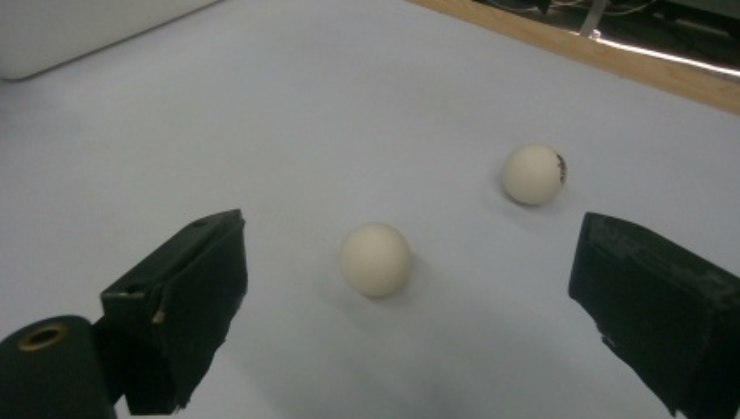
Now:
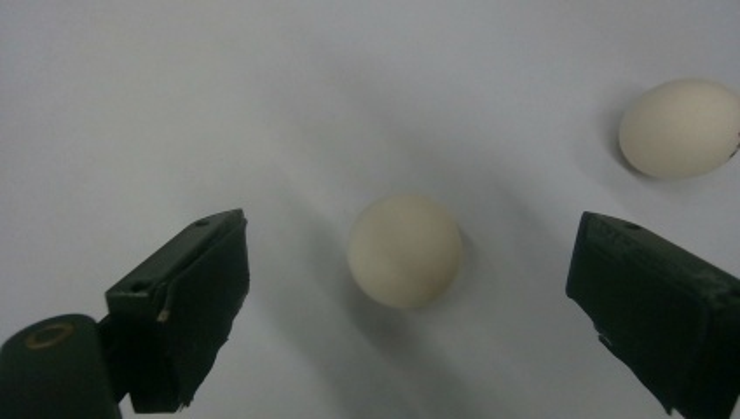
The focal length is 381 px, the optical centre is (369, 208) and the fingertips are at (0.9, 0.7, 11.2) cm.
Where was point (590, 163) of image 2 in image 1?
[491, 203]
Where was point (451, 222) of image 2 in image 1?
[405, 240]
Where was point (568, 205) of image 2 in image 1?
[482, 229]
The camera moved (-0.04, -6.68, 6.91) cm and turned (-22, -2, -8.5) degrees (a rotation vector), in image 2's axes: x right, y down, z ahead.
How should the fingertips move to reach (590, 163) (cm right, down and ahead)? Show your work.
Match in image 1: (491, 203)
Lens distortion: small
Without the rotation = (491, 203) rotated by (22, 2, 8.5) degrees = (527, 70)
Parallax in y = 70 - 163 = -93 px
Pixels from centre = 70 - 208 = -138 px
Depth = (focal length * move down - pixels from centre * move ahead) / parallax = (381 * (-6.68) - (-138) * 6.91) / (-93) = (-2545.08 - (-953.58)) / (-93) = -1591.5 / (-93) = 17.1 cm
Right of the camera = (x - centre x) * depth / focal length = (590 - 369) * 17.1 / 381 = 9.9 cm
Down from the camera = (y - centre y) * depth / focal length = (163 - 208) * 17.1 / 381 = -2.0 cm
From the fingertips = (right, down, depth) - fingertips = (9.9, -2.0, 17.1) - (0.9, 0.7, 11.2) = (9.0, -2.7, 5.9) cm
Between the fingers? no
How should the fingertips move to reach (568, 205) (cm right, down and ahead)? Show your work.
Match in image 1: (482, 229)
Lens distortion: small
Without the rotation = (482, 229) rotated by (22, 2, 8.5) degrees = (509, 97)
Parallax in y = 97 - 205 = -108 px
Pixels from centre = 97 - 208 = -111 px
Depth = (focal length * move down - pixels from centre * move ahead) / parallax = (381 * (-6.68) - (-111) * 6.91) / (-108) = (-2545.08 - (-767.01)) / (-108) = -1778.07 / (-108) = 16.5 cm
Right of the camera = (x - centre x) * depth / focal length = (568 - 369) * 16.5 / 381 = 8.6 cm
Down from the camera = (y - centre y) * depth / focal length = (205 - 208) * 16.5 / 381 = -0.1 cm
From the fingertips = (right, down, depth) - fingertips = (8.6, -0.1, 16.5) - (0.9, 0.7, 11.2) = (7.7, -0.8, 5.3) cm
Between the fingers? no
